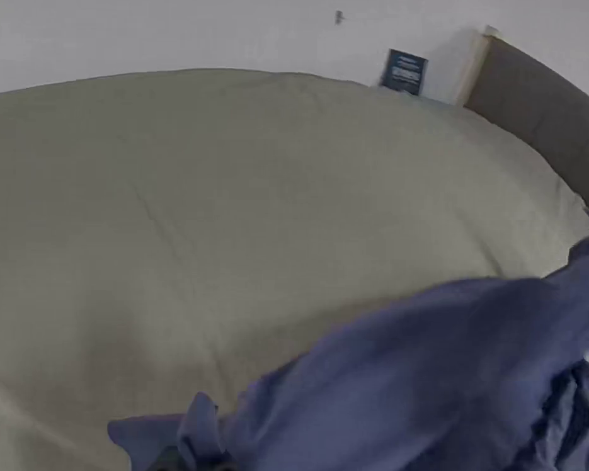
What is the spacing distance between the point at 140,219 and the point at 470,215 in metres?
0.521

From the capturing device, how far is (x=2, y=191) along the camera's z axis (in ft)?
1.149

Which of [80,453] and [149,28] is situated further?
[149,28]

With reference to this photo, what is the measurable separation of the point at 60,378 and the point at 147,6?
0.865m

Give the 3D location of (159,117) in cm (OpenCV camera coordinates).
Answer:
(-22.1, -21.3, 57.3)

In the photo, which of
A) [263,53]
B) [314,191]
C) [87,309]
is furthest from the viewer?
[263,53]

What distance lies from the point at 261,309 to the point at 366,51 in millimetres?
1029

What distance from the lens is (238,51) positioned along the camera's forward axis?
2.969ft

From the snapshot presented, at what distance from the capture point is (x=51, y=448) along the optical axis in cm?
17.7

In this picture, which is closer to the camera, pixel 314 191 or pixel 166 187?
pixel 166 187

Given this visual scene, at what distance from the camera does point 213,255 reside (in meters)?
0.357

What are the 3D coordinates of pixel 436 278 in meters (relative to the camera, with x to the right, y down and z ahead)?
(0.180, 0.047, 0.436)

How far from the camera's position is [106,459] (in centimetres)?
18.8

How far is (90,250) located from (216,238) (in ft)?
0.439

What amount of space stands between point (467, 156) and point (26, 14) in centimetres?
106.9

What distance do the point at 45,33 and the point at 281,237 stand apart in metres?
0.784

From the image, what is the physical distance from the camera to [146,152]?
47.5 cm

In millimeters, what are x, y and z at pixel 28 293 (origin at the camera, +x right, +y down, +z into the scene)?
(-240, 46, 260)

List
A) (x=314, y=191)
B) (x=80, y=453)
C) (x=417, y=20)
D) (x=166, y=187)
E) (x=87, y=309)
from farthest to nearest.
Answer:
1. (x=417, y=20)
2. (x=314, y=191)
3. (x=166, y=187)
4. (x=87, y=309)
5. (x=80, y=453)

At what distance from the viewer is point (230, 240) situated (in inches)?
14.96

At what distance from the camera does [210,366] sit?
269 mm

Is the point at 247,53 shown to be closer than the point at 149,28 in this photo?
No

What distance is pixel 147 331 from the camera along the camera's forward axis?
27.3 centimetres
